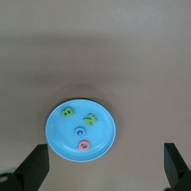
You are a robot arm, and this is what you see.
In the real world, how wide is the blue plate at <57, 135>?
Approximately 19.9 centimetres.
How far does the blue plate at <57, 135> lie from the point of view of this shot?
Approximately 57.0 centimetres.
